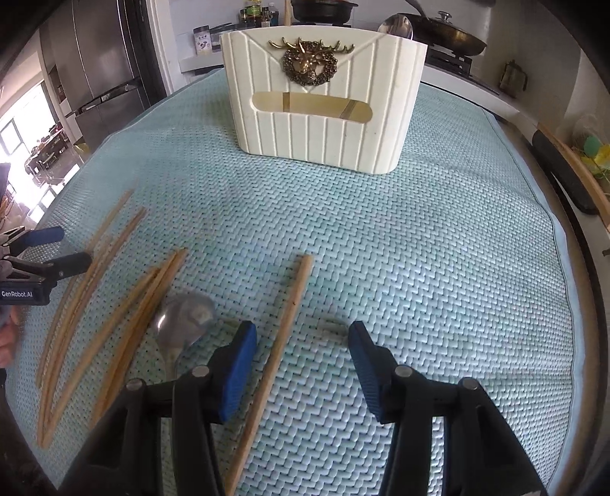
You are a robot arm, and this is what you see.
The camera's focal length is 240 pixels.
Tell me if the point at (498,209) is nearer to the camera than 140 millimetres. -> No.
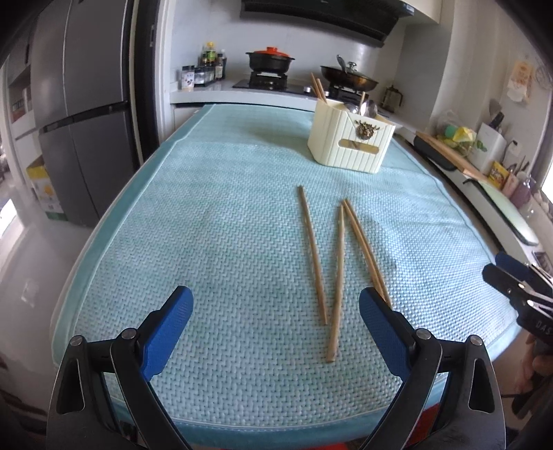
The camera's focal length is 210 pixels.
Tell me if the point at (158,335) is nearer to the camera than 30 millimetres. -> No.
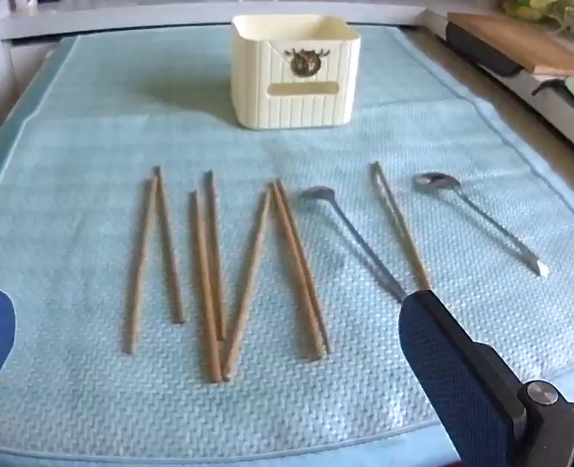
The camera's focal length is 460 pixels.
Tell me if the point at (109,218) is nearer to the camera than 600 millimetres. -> Yes.
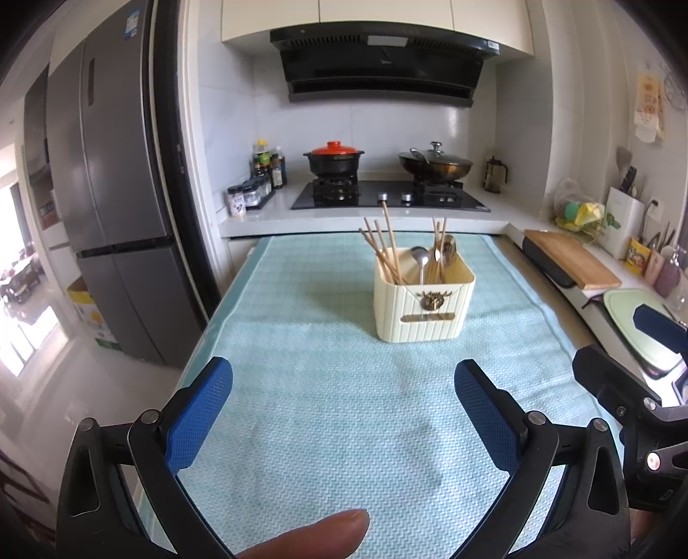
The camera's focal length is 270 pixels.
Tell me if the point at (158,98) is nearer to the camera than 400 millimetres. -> No.
